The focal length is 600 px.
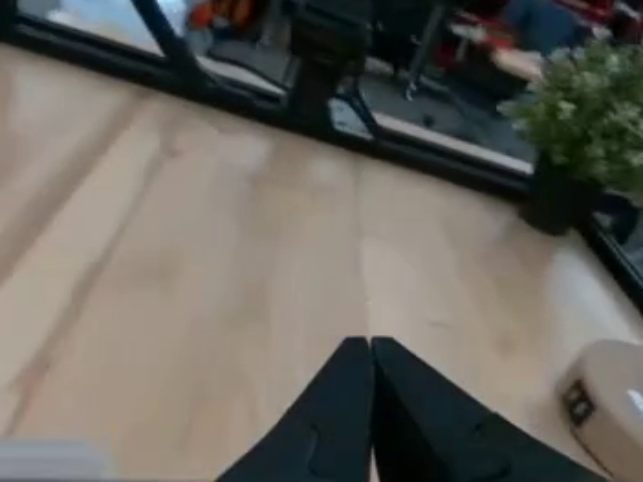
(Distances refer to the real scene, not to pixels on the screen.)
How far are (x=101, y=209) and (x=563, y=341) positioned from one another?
0.388m

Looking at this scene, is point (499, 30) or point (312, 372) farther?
point (499, 30)

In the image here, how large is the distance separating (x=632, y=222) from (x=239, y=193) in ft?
1.754

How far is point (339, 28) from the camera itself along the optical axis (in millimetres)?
644

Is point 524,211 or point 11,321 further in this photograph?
point 524,211

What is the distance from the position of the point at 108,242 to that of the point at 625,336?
1.493ft

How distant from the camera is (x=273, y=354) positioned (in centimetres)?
36.9

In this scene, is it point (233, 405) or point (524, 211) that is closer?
point (233, 405)

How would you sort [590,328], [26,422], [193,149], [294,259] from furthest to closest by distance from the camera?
[193,149]
[590,328]
[294,259]
[26,422]

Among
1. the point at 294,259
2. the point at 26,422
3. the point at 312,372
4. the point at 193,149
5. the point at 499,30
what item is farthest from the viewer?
the point at 499,30

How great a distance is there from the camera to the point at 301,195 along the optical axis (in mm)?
574

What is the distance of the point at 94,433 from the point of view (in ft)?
0.914

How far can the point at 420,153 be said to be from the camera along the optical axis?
0.737 m

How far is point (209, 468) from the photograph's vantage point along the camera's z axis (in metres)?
0.284

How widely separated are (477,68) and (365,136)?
287.2 cm

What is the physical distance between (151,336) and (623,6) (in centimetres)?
428.6

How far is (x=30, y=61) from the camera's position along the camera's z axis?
0.637 meters

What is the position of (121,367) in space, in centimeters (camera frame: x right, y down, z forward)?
(-10.8, 6.9, 31.8)

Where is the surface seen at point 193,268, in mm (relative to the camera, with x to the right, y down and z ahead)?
(-90, 19, 416)

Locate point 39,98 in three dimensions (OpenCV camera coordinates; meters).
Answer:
(-0.271, -0.137, 0.566)

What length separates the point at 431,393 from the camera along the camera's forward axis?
8.0 cm

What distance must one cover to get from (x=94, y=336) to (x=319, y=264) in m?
0.196

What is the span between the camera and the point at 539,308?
1.758ft
